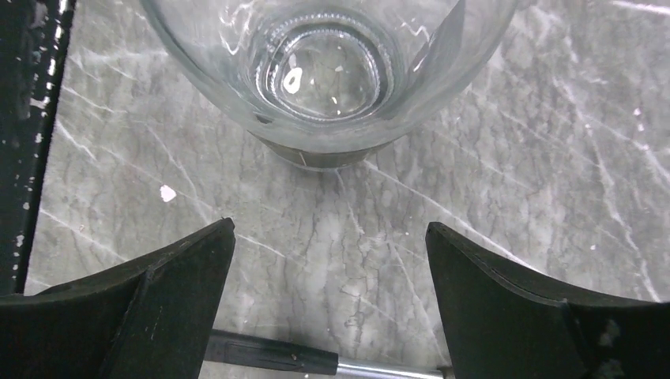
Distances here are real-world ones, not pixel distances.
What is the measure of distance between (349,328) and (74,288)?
16.4cm

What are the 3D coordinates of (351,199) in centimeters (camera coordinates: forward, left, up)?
(21.3, -0.7, -0.7)

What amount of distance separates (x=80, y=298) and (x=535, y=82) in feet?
0.823

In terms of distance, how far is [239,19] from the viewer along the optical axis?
0.206 meters

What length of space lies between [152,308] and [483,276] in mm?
86

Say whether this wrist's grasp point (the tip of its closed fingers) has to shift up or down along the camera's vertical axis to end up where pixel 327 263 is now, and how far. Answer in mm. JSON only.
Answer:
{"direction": "down", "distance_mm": 28}

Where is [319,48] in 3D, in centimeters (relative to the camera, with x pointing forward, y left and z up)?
(21.1, 1.3, 8.6)

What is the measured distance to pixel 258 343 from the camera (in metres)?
0.202

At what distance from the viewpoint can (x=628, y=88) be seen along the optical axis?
22.4 centimetres

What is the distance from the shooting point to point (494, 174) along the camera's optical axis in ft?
0.716

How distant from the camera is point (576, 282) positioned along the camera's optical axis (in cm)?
22.1

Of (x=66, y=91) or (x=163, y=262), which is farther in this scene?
(x=66, y=91)

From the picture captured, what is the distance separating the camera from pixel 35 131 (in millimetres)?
202

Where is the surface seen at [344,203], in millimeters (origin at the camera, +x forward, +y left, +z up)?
(213, -2, -10)

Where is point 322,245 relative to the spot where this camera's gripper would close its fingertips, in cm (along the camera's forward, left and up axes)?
(6.3, 0.6, -1.7)

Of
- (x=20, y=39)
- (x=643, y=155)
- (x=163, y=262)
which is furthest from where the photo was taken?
(x=643, y=155)

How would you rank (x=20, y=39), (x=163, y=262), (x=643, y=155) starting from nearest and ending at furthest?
(x=163, y=262)
(x=20, y=39)
(x=643, y=155)

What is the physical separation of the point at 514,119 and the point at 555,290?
0.559 feet

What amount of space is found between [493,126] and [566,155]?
0.171ft

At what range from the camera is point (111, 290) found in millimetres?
74

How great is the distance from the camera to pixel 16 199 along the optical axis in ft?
0.657

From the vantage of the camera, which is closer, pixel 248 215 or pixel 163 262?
pixel 163 262

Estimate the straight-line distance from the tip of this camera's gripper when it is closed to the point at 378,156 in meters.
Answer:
0.081

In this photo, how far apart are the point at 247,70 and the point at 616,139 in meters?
0.240

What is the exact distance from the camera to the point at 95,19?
0.205 metres

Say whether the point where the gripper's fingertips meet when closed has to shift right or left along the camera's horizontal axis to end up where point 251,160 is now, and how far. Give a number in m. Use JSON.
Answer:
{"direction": "left", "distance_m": 0.049}
